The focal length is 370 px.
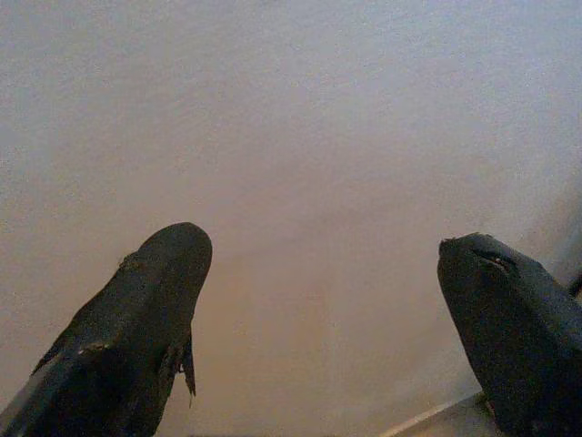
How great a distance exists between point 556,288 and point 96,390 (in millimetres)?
81

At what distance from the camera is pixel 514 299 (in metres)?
0.069

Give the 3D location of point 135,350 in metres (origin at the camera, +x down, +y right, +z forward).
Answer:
(0.021, -0.026, 0.061)

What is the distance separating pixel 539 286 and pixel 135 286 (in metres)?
0.074

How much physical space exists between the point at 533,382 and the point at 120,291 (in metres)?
0.074

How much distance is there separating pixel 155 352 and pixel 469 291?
0.222 ft

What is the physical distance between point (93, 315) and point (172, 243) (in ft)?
0.085

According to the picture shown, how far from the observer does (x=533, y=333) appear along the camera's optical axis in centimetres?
6.4

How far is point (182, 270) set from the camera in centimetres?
8.0

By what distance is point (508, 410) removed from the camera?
7.0 centimetres

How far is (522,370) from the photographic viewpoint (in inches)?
2.64

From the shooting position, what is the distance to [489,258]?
79 mm

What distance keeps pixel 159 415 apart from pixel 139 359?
0.054 feet

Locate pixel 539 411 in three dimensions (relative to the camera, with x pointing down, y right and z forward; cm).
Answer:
(3.2, 4.1, 6.3)

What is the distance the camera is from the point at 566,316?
62 mm

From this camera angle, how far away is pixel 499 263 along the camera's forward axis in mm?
76

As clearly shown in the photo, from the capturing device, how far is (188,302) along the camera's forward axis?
3.27 inches

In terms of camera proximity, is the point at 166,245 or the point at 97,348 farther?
the point at 166,245

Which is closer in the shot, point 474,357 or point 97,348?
point 97,348

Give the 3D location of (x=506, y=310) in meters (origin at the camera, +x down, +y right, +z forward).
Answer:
(0.017, 0.041, 0.072)
